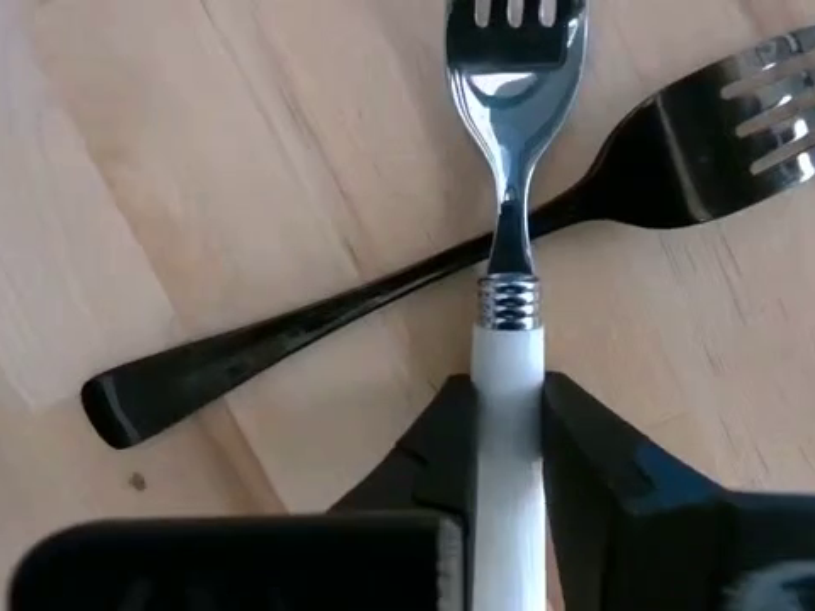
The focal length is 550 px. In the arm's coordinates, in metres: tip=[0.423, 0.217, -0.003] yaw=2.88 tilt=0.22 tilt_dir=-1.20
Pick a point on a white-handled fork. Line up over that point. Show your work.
White-handled fork: at (506, 255)
Where the gripper would land: (506, 400)
Gap right in the picture ≈ 0.000 m
Gap up in the picture ≈ 0.030 m
Picture right, in the arm's axes = (cos(yaw), sin(yaw)) = (cos(2.88), sin(2.88)) = (-0.966, 0.259)
Picture up, in the arm's axes = (-sin(yaw), cos(yaw)) = (-0.259, -0.966)
Move = gap right · picture right + gap up · picture up = 0.000 · (-0.966, 0.259) + 0.030 · (-0.259, -0.966) = (-0.008, -0.029) m
Goal = tip + move = (0.423, 0.217) + (-0.008, -0.029) = (0.415, 0.188) m
Distance to move = √((-0.008)² + (-0.029)²) = 0.030 m
Lined up already (within 0.02 m)? 0.030 ≥ 0.02, so no
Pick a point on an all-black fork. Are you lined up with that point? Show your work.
All-black fork: at (460, 255)
Where the gripper would land: (506, 400)
Gap right in the picture ≈ -0.009 m
Gap up in the picture ≈ 0.029 m
Picture right, in the arm's axes = (cos(yaw), sin(yaw)) = (cos(2.88), sin(2.88)) = (-0.966, 0.259)
Picture up, in the arm's axes = (-sin(yaw), cos(yaw)) = (-0.259, -0.966)
Move = gap right · picture right + gap up · picture up = -0.009 · (-0.966, 0.259) + 0.029 · (-0.259, -0.966) = (0.001, -0.030) m
Goal = tip + move = (0.423, 0.217) + (0.001, -0.030) = (0.424, 0.187) m
Distance to move = √(0.001² + (-0.030)²) = 0.030 m
Lined up (within 0.02 m)? 0.030 ≥ 0.02, so no
